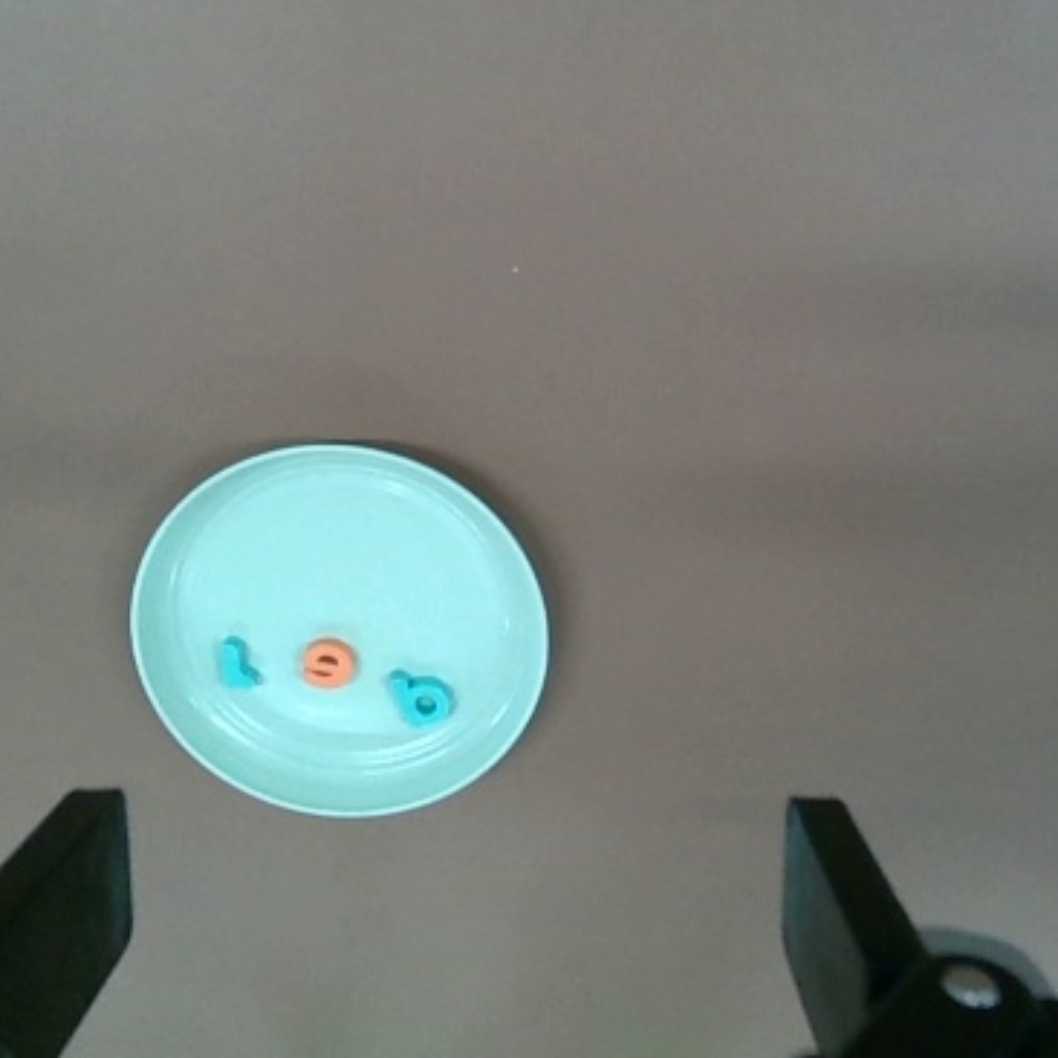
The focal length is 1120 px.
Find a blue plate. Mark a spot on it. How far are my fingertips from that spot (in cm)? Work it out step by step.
Where the fingertips would meet: at (467, 822), depth ≈ 16.4 cm
Blue plate: at (307, 547), depth ≈ 53.9 cm
Forward = object depth - fingertip depth = 53.9 - 16.4 = 37.5 cm
Right of the fingertips ≈ -10.1 cm
Down from the fingertips ≈ 0.4 cm
Total distance = √(forward² + right² + down²) = √(37.5² + (-10.1)² + 0.4²) = 38.8 cm
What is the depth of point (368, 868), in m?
0.60
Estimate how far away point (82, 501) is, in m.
0.54
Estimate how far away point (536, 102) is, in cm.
47.7
